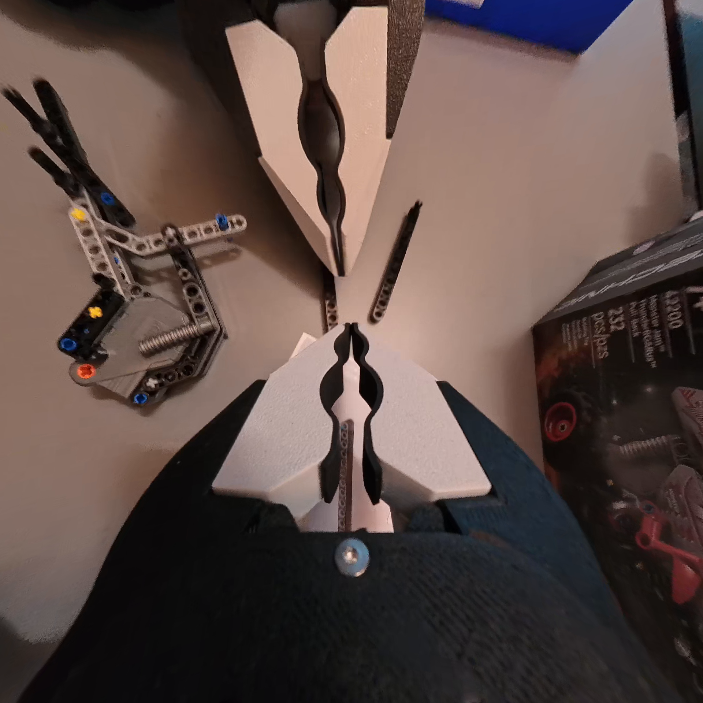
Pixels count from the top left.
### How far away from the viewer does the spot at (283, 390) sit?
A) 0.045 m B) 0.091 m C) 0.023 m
B

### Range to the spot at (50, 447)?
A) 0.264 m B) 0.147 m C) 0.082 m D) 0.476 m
B

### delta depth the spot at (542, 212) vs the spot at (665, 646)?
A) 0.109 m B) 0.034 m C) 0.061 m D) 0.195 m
A

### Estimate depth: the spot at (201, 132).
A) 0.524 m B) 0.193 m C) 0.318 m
B

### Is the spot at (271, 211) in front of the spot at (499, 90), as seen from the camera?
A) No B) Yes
B

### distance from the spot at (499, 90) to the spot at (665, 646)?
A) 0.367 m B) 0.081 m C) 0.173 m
A

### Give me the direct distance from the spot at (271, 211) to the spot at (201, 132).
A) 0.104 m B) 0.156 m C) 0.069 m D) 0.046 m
C

